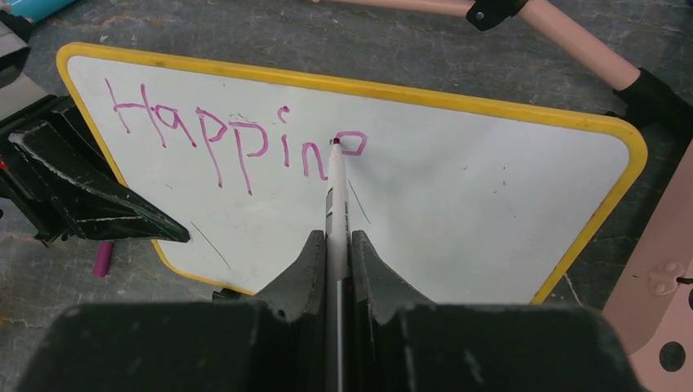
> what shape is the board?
rectangle with rounded corners
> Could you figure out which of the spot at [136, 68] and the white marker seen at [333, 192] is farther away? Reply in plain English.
Looks like the spot at [136, 68].
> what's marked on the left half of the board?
Handwritten pink letters that start with "Happin".
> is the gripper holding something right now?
Yes, it's gripping a slim white marker.
